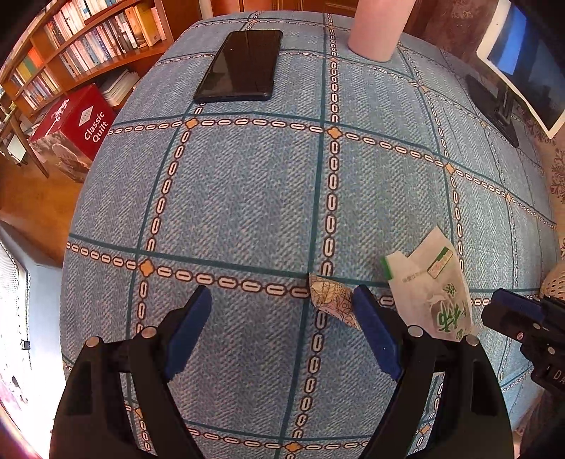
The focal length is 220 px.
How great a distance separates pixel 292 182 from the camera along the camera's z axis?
153 mm

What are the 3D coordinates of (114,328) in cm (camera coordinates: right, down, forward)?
(-13.1, 7.7, 12.2)

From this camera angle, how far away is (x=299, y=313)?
0.131 meters

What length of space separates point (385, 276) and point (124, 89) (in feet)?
4.190

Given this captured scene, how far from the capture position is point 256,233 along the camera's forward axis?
143 millimetres

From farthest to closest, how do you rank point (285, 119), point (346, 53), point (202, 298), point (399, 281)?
point (346, 53) > point (285, 119) > point (399, 281) > point (202, 298)

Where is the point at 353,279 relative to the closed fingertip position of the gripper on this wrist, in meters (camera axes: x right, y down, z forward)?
(0.049, -0.003, 0.006)

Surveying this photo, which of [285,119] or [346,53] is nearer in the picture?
[285,119]

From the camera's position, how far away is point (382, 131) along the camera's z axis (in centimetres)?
16.7

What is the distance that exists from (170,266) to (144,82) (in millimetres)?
243

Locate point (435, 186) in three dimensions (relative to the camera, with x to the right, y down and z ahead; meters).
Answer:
(0.138, -0.040, 0.154)

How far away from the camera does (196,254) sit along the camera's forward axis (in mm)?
139

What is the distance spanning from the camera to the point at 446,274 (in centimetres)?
12.6

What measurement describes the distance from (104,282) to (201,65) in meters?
0.254

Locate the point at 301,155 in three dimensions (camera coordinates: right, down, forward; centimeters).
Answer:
(1.6, -5.8, 15.8)

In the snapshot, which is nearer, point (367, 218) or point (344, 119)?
point (367, 218)

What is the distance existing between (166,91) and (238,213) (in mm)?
175

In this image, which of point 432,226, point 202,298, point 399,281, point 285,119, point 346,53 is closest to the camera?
point 202,298

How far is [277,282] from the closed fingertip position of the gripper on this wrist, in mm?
6

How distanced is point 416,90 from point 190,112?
0.264m

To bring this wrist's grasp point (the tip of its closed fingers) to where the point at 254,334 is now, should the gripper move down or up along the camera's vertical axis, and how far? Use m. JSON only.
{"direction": "down", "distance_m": 0.031}

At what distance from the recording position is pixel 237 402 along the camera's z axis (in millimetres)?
113

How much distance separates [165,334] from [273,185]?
0.118 m

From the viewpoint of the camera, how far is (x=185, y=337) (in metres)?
0.078

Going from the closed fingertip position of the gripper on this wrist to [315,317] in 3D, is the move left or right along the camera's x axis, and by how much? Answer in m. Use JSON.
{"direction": "right", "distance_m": 0.023}

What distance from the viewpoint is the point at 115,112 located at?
73.4cm

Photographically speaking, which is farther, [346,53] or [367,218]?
[346,53]
